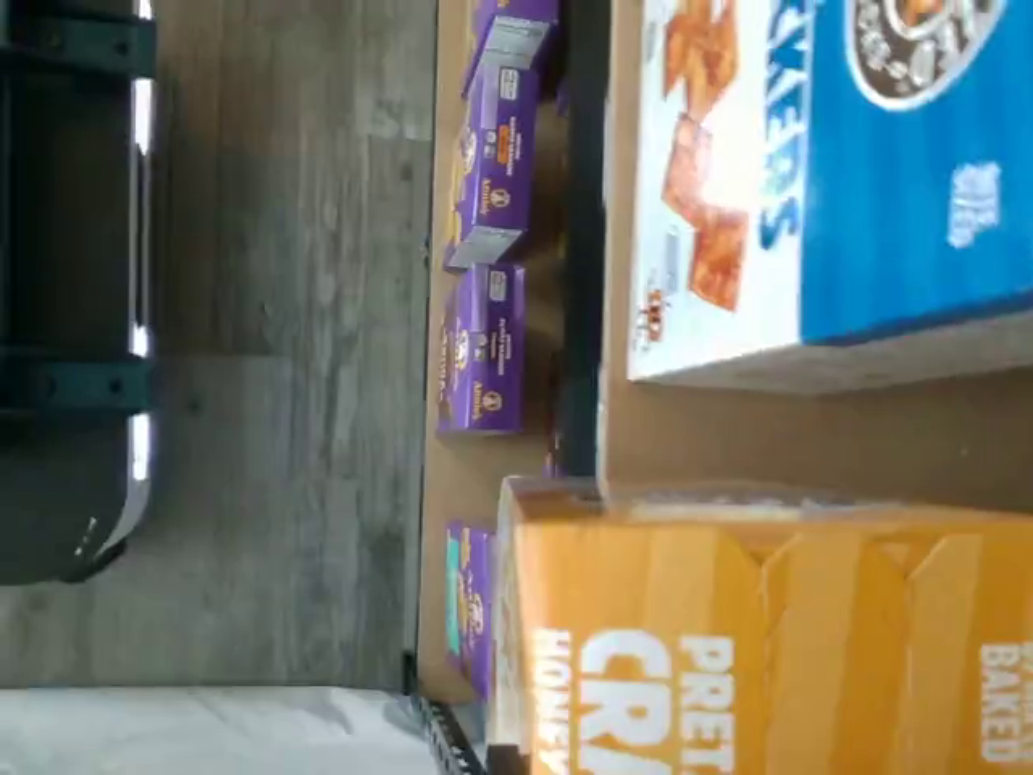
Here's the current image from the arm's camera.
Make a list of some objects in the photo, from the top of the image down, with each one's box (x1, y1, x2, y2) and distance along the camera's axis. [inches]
1. blue cracker box: [629, 0, 1033, 392]; 8.5 in
2. black chair: [0, 0, 157, 584]; 26.0 in
3. purple snack box: [444, 66, 539, 270]; 32.0 in
4. purple snack box: [437, 265, 525, 433]; 31.6 in
5. purple snack box: [445, 522, 494, 699]; 33.6 in
6. white fabric: [0, 689, 436, 775]; 36.9 in

